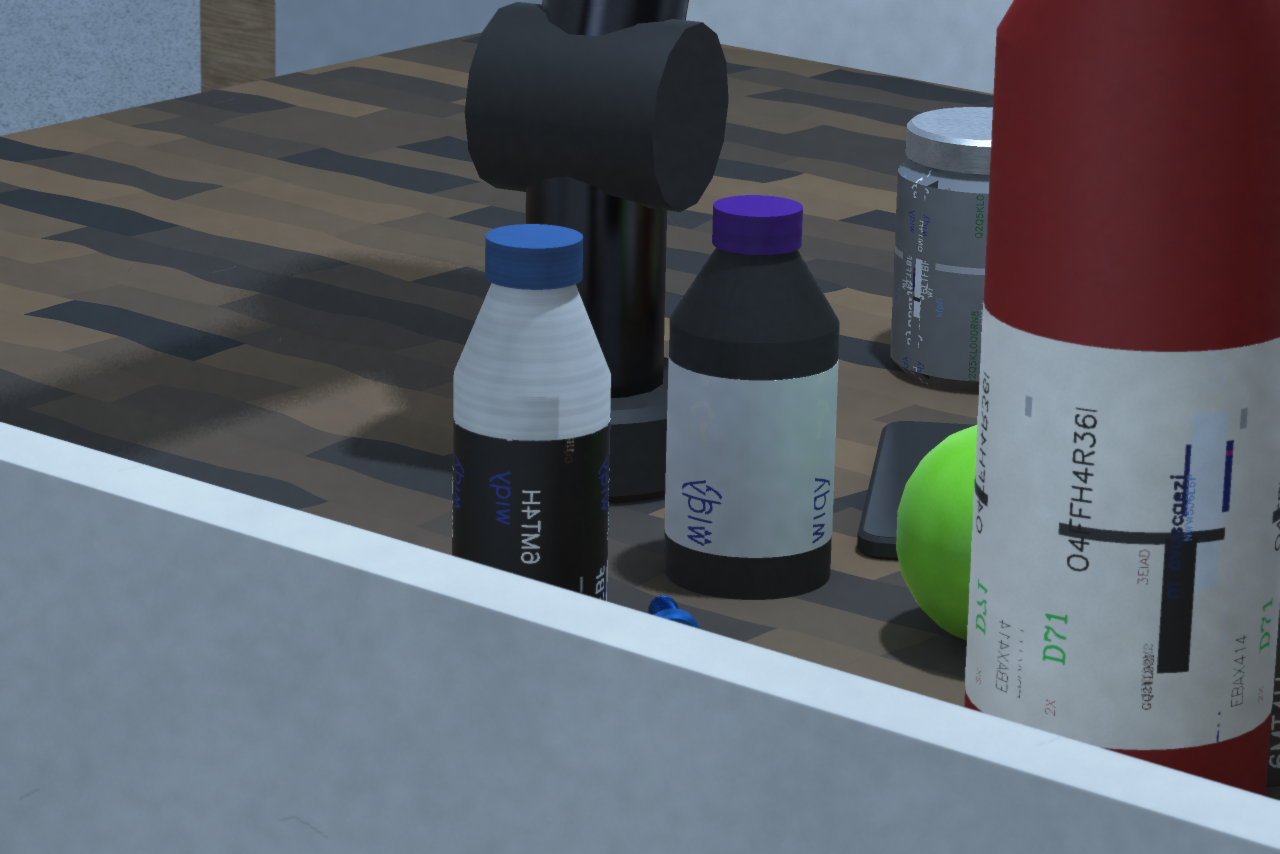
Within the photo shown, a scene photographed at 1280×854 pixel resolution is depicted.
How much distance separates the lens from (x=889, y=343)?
5.419ft

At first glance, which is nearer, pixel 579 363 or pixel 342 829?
pixel 342 829

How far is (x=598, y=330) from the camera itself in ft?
4.718

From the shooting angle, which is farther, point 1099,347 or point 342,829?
point 1099,347

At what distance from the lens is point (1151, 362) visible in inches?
42.63

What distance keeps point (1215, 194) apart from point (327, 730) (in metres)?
0.318

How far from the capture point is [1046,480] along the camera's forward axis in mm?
1103

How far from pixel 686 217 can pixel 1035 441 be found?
756 millimetres

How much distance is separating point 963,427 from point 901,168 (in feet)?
0.424

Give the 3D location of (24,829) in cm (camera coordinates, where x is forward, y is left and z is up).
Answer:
(95.8, 14.7, -9.6)

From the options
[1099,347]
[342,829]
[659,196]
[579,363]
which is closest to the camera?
[342,829]

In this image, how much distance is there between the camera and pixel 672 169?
1.417 metres

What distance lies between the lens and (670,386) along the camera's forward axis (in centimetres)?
134.8

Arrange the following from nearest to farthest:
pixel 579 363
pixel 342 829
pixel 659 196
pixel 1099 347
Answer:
pixel 342 829, pixel 1099 347, pixel 579 363, pixel 659 196

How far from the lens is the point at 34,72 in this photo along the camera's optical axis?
5376 mm

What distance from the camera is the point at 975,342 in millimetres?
1575

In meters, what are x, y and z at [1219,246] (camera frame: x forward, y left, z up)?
(1.076, -0.155, 0.048)

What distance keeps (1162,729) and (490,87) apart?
418 mm

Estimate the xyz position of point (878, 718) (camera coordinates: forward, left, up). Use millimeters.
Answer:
(787, -47, -57)

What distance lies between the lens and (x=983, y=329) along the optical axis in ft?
3.685

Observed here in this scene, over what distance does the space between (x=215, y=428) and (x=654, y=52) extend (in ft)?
0.794

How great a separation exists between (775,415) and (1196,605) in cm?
25.4

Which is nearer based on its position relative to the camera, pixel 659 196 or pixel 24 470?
pixel 24 470
